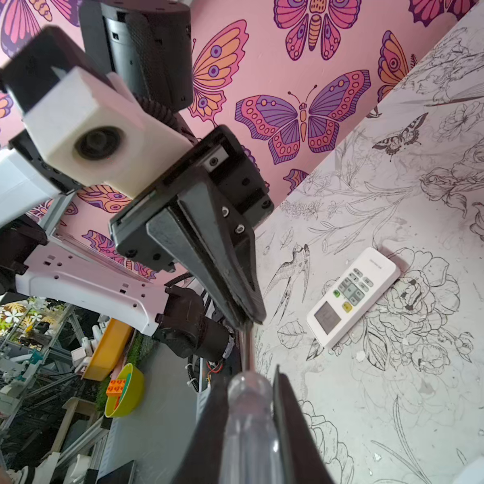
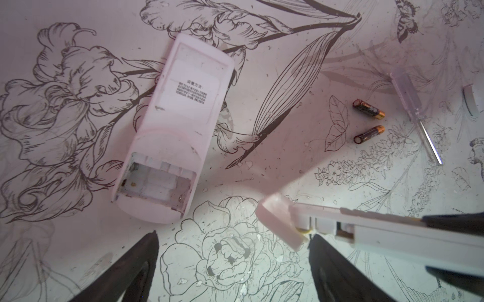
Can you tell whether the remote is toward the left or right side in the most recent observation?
Left.

